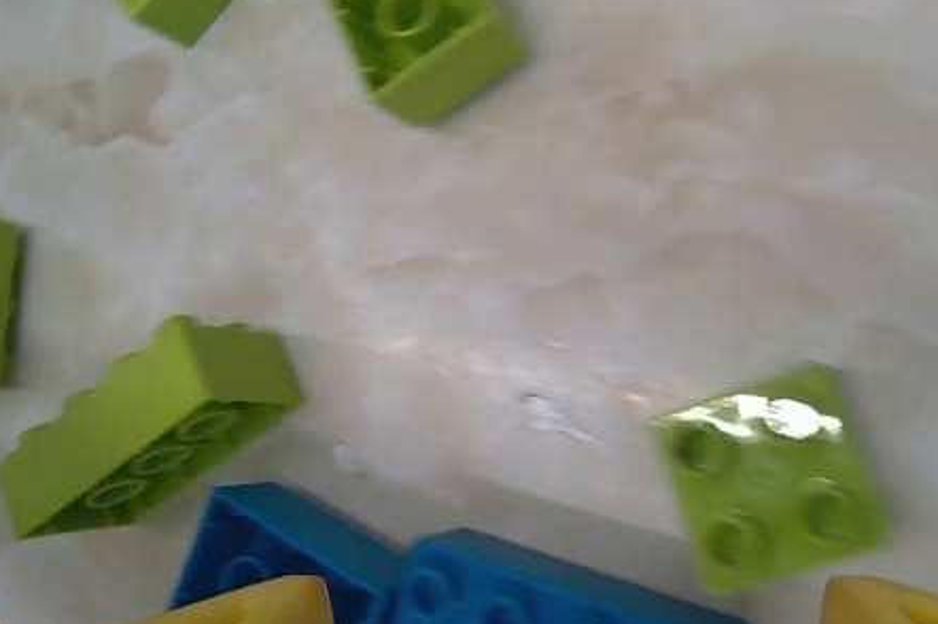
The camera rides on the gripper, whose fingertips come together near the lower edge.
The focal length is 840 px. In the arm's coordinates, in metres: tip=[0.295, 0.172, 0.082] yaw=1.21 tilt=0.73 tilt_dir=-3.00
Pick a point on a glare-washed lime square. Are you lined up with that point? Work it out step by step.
Glare-washed lime square: at (775, 476)
Where the gripper would land if it went straight down: (695, 563)
Gap right in the image: about 0.014 m
Gap up in the image: about 0.014 m
Image right, in the arm's axes = (cos(yaw), sin(yaw)) = (cos(1.21), sin(1.21)) = (0.353, 0.936)
Image up, in the arm's axes = (-sin(yaw), cos(yaw)) = (-0.936, 0.353)
Move = gap right * image right + gap up * image up = 0.014 * (0.353, 0.936) + 0.014 * (-0.936, 0.353) = (-0.008, 0.018) m
Goal = tip + move = (0.295, 0.172) + (-0.008, 0.018) = (0.287, 0.190) m
Distance to move = sqrt((-0.008)^2 + 0.018^2) = 0.01970 m
Lined up (within 0.02 m)? 0.01970 < 0.02, so yes
